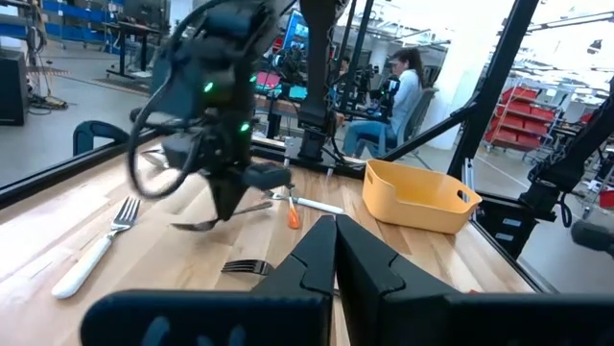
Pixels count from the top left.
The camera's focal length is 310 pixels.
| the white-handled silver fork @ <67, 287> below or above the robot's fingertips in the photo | below |
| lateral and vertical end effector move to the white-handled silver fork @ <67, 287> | left: 23 cm, down: 14 cm |
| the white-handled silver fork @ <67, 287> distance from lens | 28 cm |
